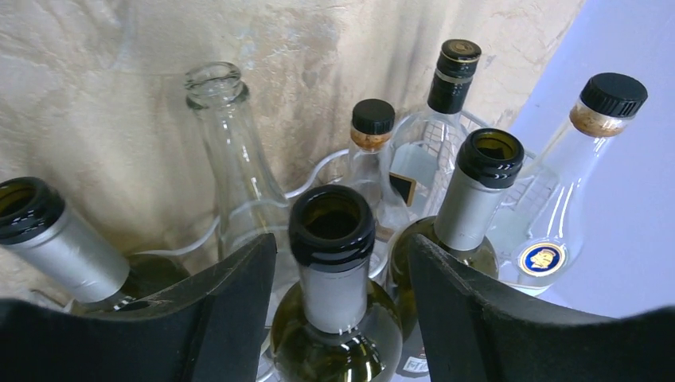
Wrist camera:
Q1. Is it pixel column 39, row 51 or pixel column 353, row 224 that's farther from the camera?
A1. pixel column 39, row 51

Q2. Say the depth of pixel column 129, row 127. Round it.
A2. 19 cm

Q3. i need the depth for pixel column 607, row 287
Round it.
A3. 57 cm

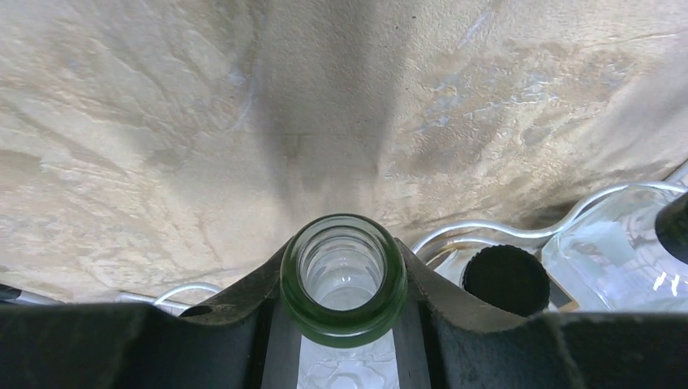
Q4. Is it pixel column 591, row 69 or pixel column 456, row 200 that's farther from the camera?
A4. pixel column 456, row 200

Q5. Say the depth of pixel column 423, row 282. Round it.
A5. 10 cm

Q6. i need the depth for pixel column 279, row 371
Round it.
A6. 9 cm

